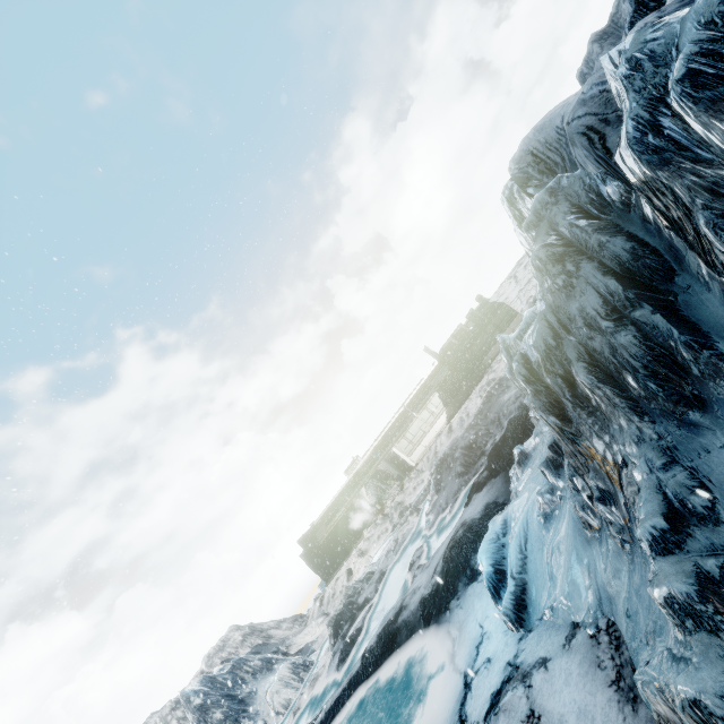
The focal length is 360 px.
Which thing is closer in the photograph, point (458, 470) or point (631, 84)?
point (631, 84)

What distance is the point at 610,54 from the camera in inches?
138

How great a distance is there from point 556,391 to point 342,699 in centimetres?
1413

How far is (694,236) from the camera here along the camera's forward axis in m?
3.29

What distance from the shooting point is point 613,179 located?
417 cm

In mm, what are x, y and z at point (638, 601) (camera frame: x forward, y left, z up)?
(4262, -3256, -2817)

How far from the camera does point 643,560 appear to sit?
4098 mm

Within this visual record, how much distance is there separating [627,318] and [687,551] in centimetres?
223

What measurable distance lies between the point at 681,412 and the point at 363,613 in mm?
20263

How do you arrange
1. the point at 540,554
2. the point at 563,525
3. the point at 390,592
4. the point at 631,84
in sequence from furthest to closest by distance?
the point at 390,592
the point at 540,554
the point at 563,525
the point at 631,84

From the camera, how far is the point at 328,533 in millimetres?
35500

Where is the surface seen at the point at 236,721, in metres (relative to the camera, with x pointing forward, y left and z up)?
(20.89, 7.21, -20.73)

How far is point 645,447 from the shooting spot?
3.70 meters

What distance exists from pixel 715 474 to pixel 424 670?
960cm

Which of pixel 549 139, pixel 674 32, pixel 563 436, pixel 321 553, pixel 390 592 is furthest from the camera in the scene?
pixel 321 553

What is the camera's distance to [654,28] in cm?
298

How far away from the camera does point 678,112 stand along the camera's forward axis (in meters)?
2.76

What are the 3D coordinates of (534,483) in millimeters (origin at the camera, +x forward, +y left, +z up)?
(8156, -3887, -2740)

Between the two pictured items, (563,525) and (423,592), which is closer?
(563,525)

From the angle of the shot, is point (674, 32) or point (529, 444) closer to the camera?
point (674, 32)

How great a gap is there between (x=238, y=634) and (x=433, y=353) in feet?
107

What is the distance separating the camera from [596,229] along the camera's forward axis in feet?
14.4

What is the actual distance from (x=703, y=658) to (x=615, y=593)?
80.7 inches
